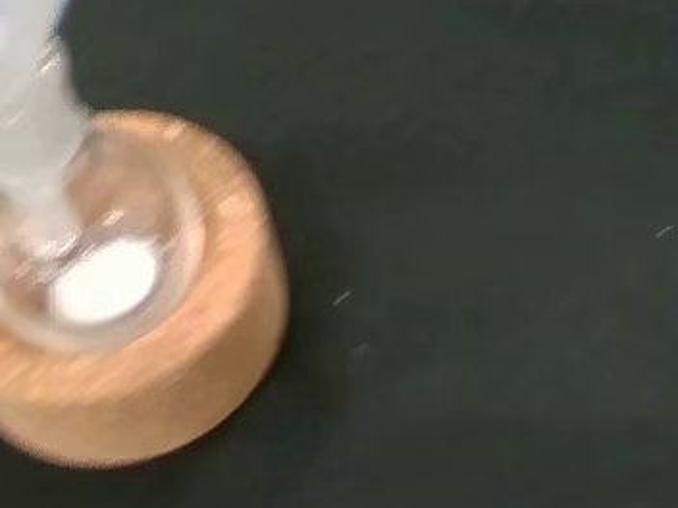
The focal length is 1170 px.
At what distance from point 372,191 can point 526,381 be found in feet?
0.206

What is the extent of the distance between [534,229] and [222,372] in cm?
8.3

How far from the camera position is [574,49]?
308 millimetres

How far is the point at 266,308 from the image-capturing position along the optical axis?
25.5 centimetres

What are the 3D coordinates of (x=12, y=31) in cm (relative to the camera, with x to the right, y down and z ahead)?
(-4.8, -3.3, 17.2)

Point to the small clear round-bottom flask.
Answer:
(78, 245)

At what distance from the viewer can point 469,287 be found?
27.1 cm

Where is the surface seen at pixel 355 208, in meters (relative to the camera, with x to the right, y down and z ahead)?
(0.004, -0.011, 0.287)

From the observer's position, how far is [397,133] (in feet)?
0.979

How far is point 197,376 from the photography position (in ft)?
0.786

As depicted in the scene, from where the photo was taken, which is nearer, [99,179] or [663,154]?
[99,179]

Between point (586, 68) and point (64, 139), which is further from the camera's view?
point (586, 68)

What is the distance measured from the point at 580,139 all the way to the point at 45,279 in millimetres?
134

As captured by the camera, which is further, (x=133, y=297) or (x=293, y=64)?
(x=293, y=64)

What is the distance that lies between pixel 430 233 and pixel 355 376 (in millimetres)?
41

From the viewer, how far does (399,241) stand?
280mm

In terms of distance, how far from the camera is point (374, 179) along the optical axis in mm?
291

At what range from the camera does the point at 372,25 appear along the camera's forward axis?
0.321 metres
